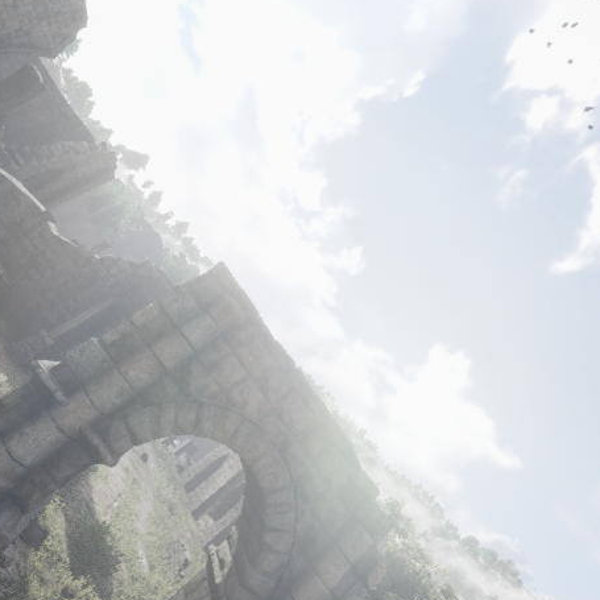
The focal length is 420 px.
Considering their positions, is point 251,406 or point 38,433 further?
point 251,406

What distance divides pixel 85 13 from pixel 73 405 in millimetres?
14017

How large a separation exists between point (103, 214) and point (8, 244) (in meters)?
35.6

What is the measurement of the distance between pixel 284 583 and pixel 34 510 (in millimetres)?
4965

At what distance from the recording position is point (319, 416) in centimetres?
933

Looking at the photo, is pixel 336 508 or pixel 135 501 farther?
pixel 135 501

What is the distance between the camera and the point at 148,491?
21.0 meters

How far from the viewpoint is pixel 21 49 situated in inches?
586

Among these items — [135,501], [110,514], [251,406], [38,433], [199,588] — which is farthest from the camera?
[135,501]

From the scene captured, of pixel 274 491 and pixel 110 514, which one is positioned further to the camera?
pixel 110 514

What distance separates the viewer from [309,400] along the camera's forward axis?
9.33m

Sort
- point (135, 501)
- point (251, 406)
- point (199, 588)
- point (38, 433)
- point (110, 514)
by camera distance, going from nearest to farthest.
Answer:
point (38, 433)
point (251, 406)
point (199, 588)
point (110, 514)
point (135, 501)

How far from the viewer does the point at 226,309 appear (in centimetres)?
884

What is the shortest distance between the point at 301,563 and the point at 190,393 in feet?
13.8

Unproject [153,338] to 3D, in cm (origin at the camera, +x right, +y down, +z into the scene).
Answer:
(-286, 76, 871)

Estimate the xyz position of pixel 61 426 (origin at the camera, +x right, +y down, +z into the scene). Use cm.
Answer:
(-407, 218, 775)

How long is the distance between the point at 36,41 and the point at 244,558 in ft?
56.3

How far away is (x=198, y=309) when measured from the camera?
29.5ft

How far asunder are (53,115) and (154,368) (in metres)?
25.8

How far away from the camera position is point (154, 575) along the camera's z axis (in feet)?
43.9

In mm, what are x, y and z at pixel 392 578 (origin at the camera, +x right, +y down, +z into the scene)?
(3634, 10879, 16199)

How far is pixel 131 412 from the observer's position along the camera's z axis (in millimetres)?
8314

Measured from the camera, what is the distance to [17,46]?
14809mm
